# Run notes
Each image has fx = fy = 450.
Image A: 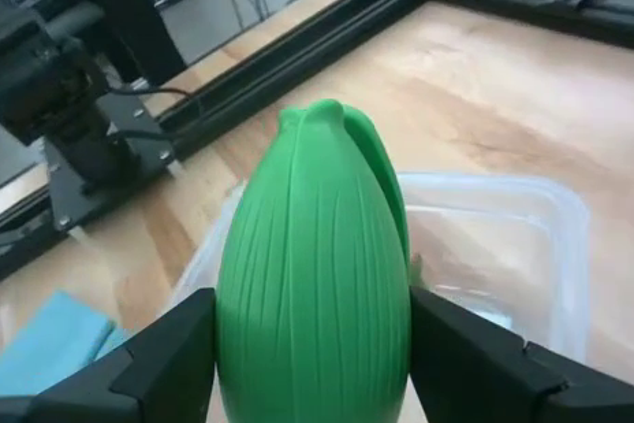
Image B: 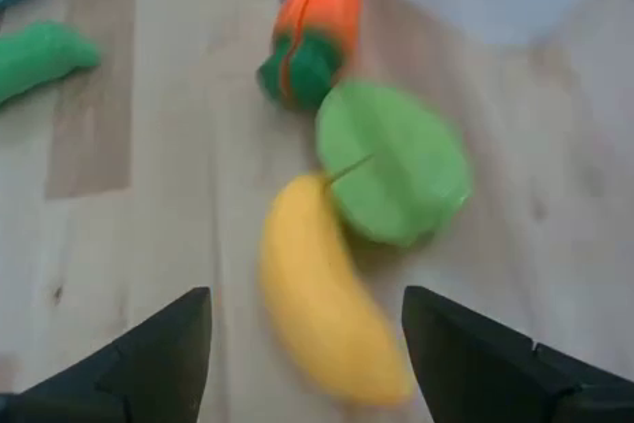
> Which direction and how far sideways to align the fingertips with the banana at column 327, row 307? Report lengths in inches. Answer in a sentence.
Seen from the wrist camera, the banana at column 327, row 307 is offset from the fingertips by 0.4 inches to the right.
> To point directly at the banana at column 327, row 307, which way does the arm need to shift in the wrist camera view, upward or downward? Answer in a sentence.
Judging by the wrist camera, the tool tip reaches alignment with the banana at column 327, row 307 by moving down.
